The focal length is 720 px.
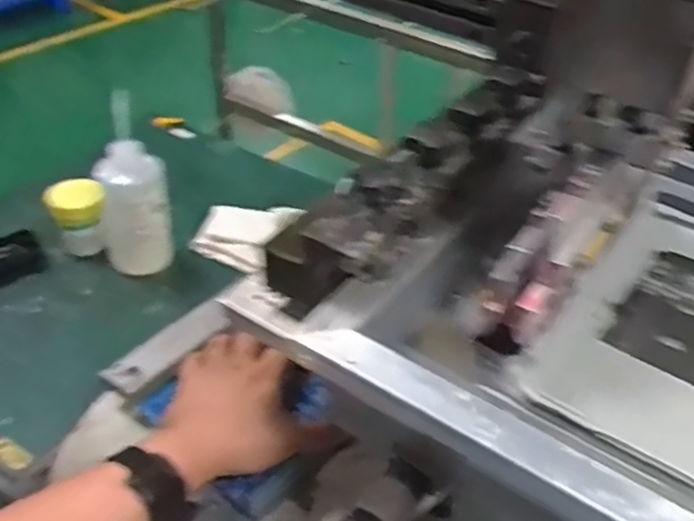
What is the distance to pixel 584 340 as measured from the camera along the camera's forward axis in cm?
49.6

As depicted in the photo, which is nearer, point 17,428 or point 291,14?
point 17,428

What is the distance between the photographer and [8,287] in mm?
884

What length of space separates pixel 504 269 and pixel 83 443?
46.0 cm

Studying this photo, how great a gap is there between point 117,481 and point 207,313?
27.5 centimetres

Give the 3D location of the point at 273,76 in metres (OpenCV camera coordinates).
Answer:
(-0.202, -0.506, 1.974)

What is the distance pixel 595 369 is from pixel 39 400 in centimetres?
77.0

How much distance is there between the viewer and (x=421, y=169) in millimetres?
504

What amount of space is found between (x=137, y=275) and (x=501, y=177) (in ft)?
1.796

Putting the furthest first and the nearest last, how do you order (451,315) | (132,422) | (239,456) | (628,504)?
(132,422) → (239,456) → (451,315) → (628,504)

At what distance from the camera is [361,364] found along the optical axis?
44.1 centimetres

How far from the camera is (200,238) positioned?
0.944m

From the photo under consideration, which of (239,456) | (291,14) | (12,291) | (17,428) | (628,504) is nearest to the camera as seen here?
(628,504)

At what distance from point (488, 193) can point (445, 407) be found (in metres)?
0.210

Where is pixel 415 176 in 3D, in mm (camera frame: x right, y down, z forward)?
(48, -59, 502)

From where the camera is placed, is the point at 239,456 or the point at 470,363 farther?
the point at 239,456

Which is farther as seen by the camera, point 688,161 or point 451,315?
point 688,161

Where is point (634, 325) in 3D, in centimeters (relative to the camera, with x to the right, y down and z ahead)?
(20.5, 4.6, 51.1)

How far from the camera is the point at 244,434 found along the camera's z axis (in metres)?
0.583

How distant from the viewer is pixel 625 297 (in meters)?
0.538

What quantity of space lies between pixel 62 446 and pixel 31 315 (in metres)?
0.262

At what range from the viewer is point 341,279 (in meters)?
0.497

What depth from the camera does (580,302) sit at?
0.524m
